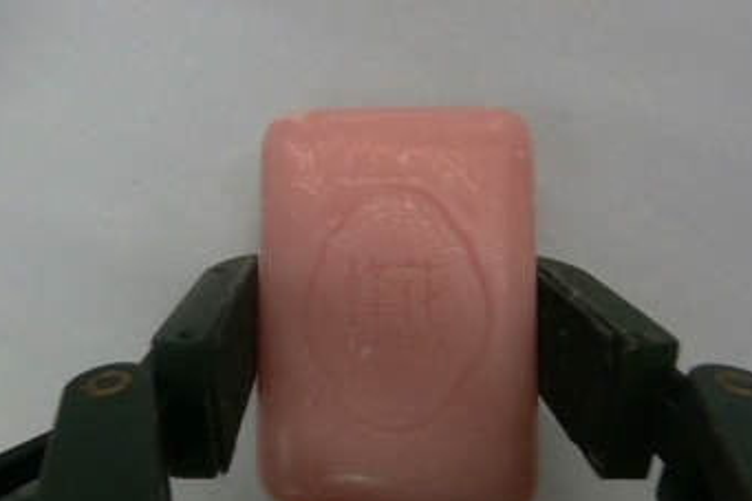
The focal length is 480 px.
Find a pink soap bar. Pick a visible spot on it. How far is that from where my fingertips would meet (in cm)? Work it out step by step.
Where the fingertips would meet: at (390, 292), depth ≈ 11.2 cm
Pink soap bar: at (400, 380), depth ≈ 7.6 cm
Ahead = object depth - fingertip depth = 7.6 - 11.2 = -3.6 cm
Right of the fingertips ≈ -0.1 cm
Down from the fingertips ≈ 1.2 cm
Total distance = √(ahead² + right² + down²) = √((-3.6)² + (-0.1)² + 1.2²) = 3.8 cm
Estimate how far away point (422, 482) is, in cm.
7.6
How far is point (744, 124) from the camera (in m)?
0.11
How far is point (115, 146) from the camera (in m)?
0.12
